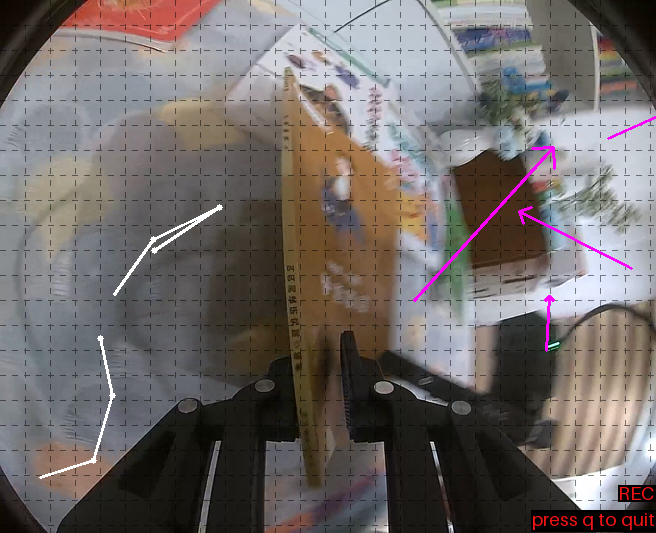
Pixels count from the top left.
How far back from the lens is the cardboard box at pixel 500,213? 53.7 centimeters.
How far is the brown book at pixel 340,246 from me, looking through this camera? 17.3 centimeters.
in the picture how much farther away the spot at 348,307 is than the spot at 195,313 5.7 centimeters.
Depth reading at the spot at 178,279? 10.8 centimeters.
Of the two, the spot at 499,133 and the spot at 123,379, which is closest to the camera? The spot at 123,379.
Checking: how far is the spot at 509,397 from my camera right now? 14.7 centimeters.
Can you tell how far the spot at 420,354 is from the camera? 28.1 centimeters.
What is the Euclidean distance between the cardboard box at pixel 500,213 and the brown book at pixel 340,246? 59.7 centimeters.
